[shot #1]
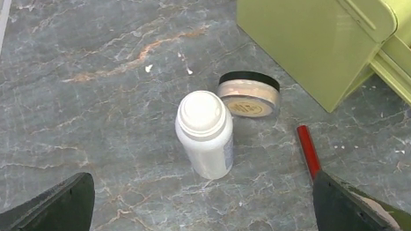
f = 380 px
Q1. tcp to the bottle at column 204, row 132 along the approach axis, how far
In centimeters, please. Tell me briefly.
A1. 8.6 centimetres in the pointing direction.

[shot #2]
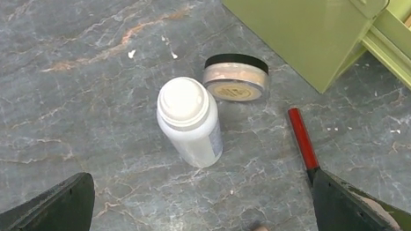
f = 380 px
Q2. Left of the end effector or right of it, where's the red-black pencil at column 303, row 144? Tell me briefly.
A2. Right, judging by the image.

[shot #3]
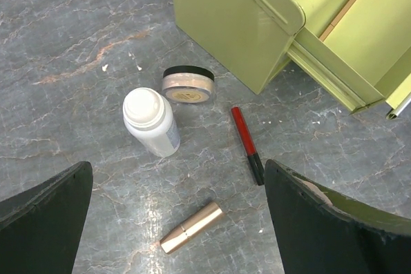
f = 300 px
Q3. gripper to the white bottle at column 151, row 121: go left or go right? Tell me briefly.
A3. Confirmed: left.

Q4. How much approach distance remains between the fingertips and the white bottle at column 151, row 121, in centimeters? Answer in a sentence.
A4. It's 7.6 centimetres.

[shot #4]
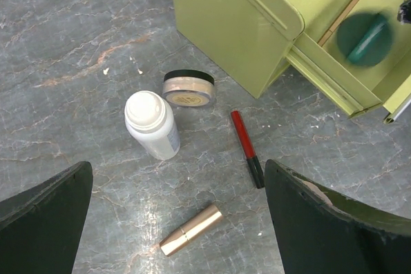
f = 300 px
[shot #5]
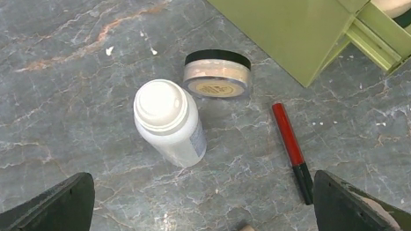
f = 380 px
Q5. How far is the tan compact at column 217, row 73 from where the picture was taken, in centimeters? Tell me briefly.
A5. 32.6 centimetres.

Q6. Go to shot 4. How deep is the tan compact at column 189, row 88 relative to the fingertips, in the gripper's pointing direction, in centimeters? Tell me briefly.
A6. Something like 16.8 centimetres.

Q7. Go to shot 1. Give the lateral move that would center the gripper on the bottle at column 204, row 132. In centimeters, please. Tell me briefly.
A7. About 0.1 centimetres right.

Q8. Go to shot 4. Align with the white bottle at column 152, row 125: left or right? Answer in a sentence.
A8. The answer is left.

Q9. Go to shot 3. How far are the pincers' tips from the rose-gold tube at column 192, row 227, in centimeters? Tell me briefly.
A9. Around 21.0 centimetres to the rose-gold tube at column 192, row 227.

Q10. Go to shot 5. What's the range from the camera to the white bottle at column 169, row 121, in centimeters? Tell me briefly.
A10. 23.3 centimetres.

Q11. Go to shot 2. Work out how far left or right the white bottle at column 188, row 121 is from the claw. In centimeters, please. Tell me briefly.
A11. Maybe 0.9 centimetres left.

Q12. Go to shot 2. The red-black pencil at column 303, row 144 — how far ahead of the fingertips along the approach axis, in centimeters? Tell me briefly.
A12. Approx. 14.5 centimetres.

